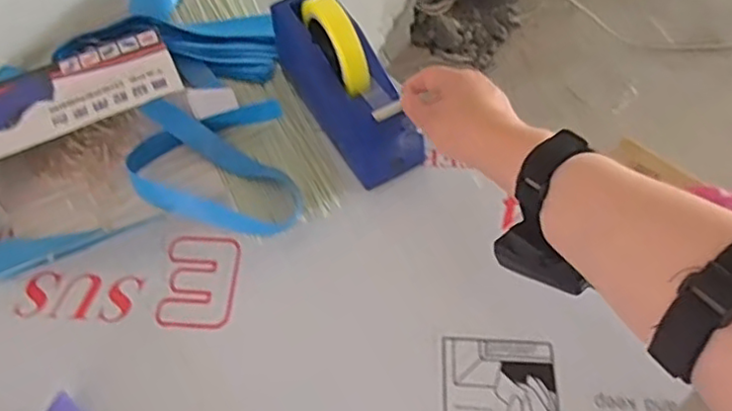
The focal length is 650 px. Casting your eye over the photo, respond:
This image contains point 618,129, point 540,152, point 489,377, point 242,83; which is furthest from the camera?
point 618,129

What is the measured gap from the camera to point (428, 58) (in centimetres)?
134.0

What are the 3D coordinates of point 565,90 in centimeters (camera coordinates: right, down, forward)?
(39.1, -22.6, 126.0)

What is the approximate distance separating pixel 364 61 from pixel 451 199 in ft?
0.54

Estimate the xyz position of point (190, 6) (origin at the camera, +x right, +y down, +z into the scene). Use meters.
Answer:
(-0.218, -0.247, 0.796)

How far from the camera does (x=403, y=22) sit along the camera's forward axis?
4.114 feet

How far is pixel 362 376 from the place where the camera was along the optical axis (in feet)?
2.01

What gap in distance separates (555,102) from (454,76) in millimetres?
811

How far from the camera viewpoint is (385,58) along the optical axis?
4.243 ft

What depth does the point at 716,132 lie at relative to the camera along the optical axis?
3.888ft

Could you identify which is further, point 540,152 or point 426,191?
point 426,191

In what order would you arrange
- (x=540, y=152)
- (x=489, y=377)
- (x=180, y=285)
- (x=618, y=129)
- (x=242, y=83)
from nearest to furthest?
(x=540, y=152) < (x=489, y=377) < (x=180, y=285) < (x=242, y=83) < (x=618, y=129)

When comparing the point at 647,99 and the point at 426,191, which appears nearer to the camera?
the point at 426,191

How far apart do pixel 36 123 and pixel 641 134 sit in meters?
1.03

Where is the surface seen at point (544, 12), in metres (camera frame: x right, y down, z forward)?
(0.375, -0.405, 1.345)

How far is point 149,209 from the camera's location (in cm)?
63.9

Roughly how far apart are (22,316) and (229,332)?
192 mm

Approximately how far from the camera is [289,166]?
65.6 centimetres

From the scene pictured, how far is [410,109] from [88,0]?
0.50 m

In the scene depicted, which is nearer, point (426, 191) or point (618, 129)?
point (426, 191)

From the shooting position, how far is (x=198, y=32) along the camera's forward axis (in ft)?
2.42

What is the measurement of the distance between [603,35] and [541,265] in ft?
3.21

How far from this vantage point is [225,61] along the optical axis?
726 mm
